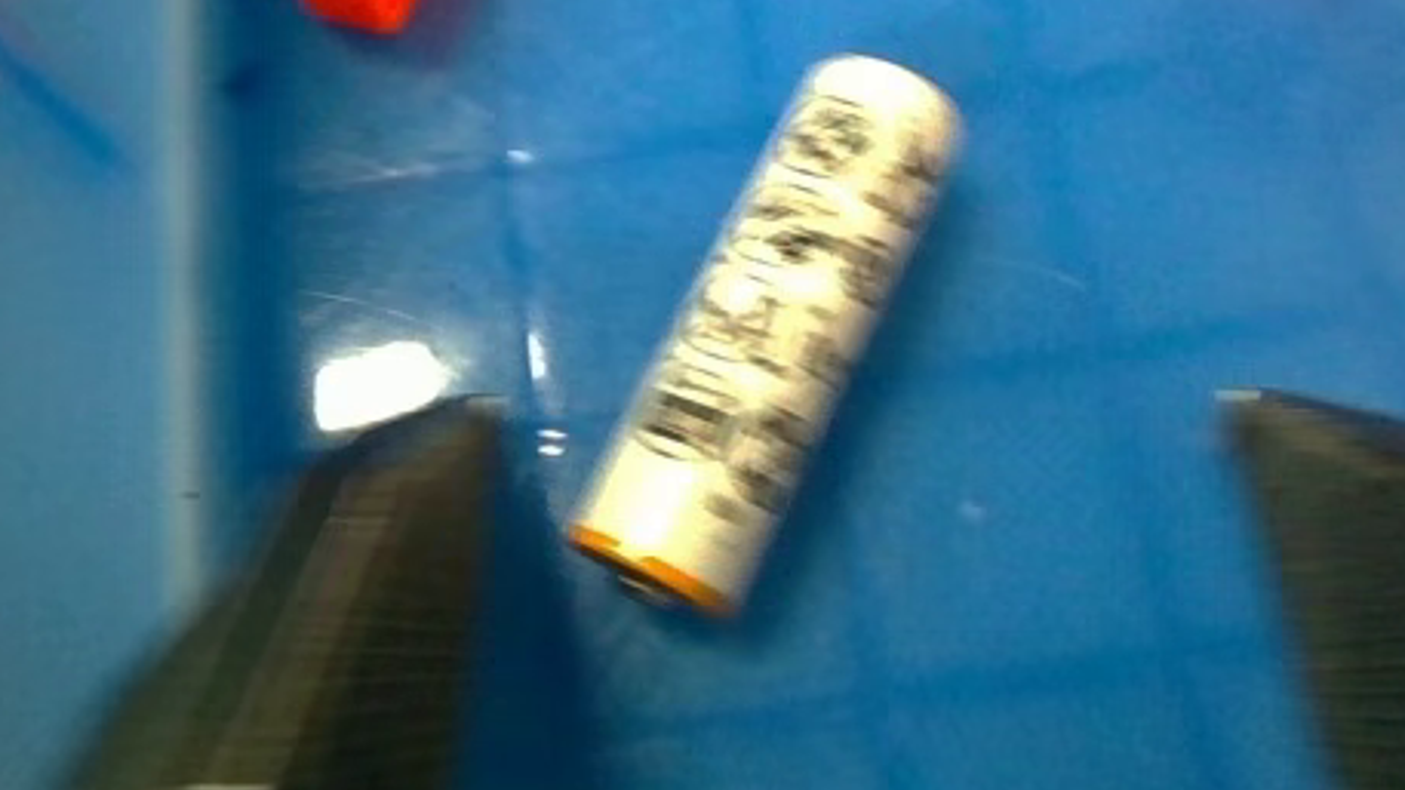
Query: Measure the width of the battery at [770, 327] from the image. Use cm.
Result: approx. 1.5 centimetres
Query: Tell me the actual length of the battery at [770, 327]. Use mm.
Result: approx. 49 millimetres
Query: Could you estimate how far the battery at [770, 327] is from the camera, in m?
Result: approx. 0.097 metres
